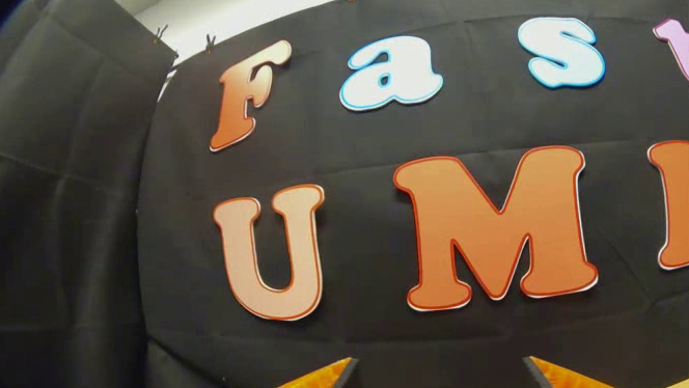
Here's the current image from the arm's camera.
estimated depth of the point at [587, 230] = 51.8 centimeters
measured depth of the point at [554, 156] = 54.7 centimeters
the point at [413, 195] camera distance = 64.6 centimeters
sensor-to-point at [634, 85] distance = 52.1 centimeters
